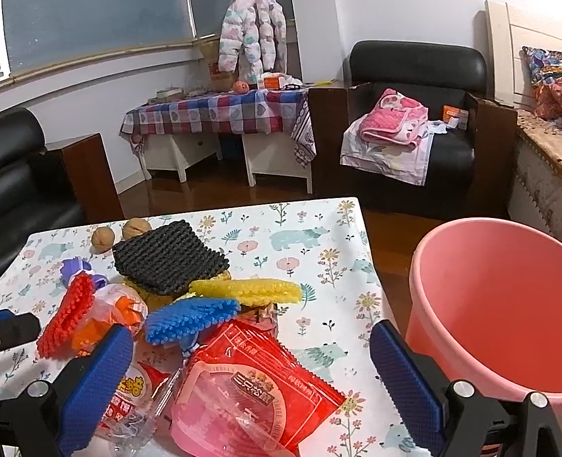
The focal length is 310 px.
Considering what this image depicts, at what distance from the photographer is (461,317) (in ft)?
1.060

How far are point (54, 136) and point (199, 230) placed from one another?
1645 millimetres

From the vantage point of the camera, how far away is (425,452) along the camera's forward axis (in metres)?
0.128

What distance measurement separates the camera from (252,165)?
1.671m

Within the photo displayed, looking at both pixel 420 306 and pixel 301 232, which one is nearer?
pixel 420 306

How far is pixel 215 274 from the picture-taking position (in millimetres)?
286

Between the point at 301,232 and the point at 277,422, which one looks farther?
the point at 301,232

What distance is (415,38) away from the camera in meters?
1.452

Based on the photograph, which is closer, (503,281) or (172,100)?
(503,281)

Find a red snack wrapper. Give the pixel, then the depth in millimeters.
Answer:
(250,403), 158 millimeters

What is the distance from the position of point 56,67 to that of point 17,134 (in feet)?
1.659

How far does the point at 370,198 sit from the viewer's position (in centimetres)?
134.6

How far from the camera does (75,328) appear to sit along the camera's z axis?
18.5 cm

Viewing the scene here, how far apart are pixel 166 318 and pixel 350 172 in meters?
1.271

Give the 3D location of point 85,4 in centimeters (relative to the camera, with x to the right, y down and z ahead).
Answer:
(-116.5, -142.8, 123.5)

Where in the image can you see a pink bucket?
(514, 308)

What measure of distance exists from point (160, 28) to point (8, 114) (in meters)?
1.339

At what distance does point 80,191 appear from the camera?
37.43 inches

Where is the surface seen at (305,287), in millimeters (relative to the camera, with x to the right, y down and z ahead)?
(23, 54, 280)

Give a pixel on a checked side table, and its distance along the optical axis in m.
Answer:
(220, 113), 1.502 m
